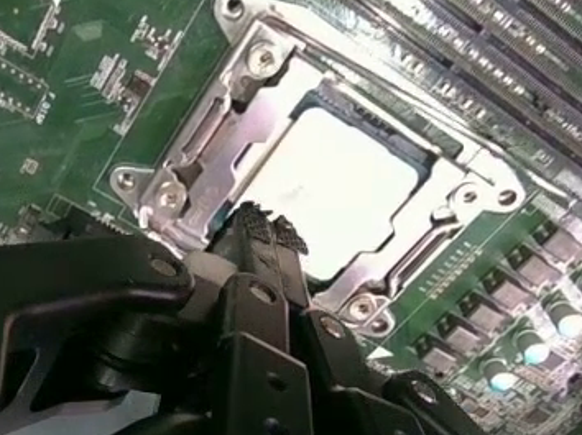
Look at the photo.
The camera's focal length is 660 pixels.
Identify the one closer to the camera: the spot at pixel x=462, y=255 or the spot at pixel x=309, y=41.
spot at pixel x=309, y=41

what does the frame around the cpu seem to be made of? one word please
metal

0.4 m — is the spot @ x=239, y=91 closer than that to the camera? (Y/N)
Y

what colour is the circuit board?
the circuit board is green.

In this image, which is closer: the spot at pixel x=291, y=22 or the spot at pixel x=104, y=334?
spot at pixel x=104, y=334

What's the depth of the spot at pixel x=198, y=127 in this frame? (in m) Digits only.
0.174

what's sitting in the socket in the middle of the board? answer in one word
cpu

